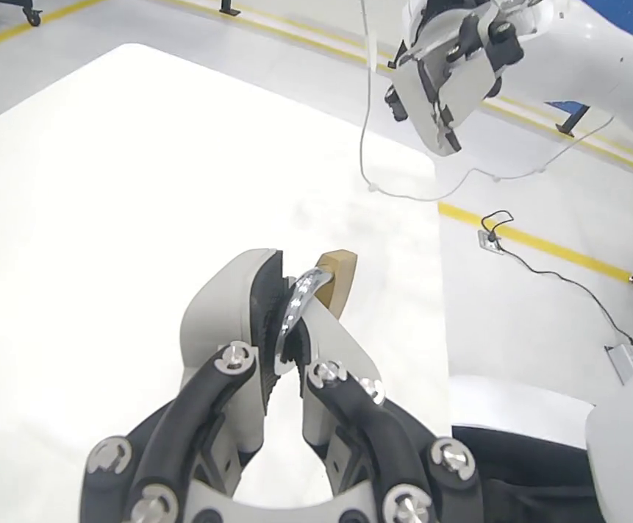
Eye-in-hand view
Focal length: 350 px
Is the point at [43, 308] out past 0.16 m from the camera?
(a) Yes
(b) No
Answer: a
